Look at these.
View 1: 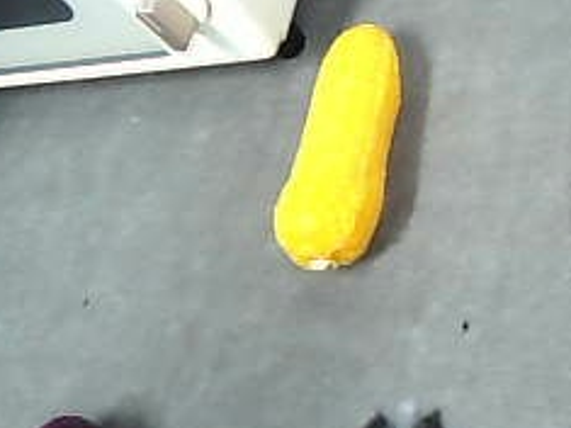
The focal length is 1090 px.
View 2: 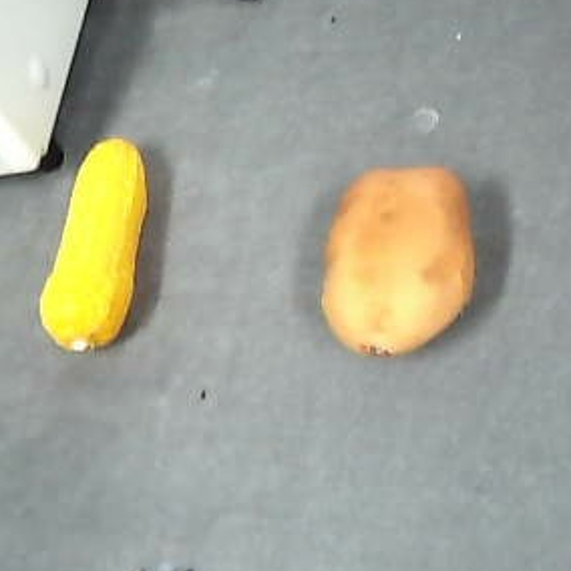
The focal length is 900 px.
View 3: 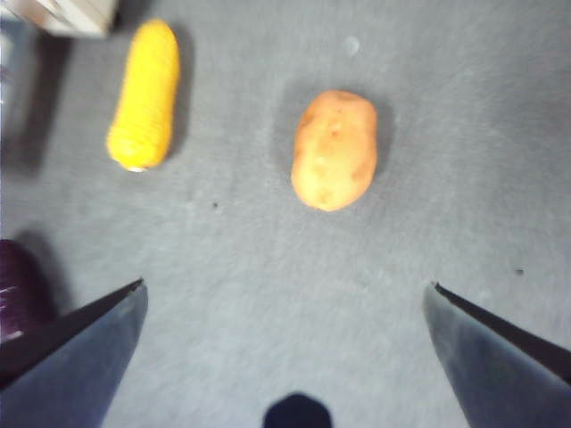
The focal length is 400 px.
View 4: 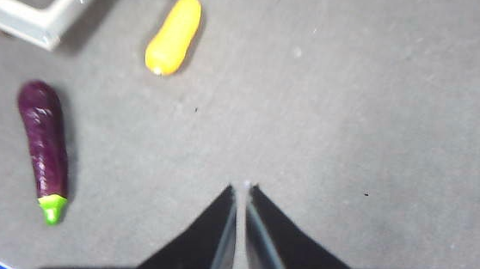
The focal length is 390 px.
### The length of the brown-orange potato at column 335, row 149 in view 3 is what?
I'd put the brown-orange potato at column 335, row 149 in view 3 at 0.090 metres.

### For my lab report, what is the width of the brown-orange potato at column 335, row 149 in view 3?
That'd be about 0.062 metres.

